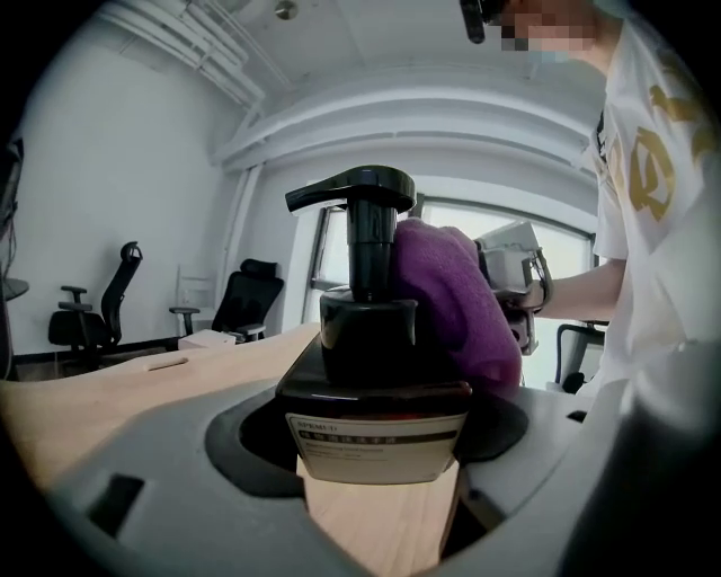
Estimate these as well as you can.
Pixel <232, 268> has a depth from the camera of 5 ft.
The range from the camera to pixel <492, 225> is 4 ft.
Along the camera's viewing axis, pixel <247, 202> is 4 ft out.
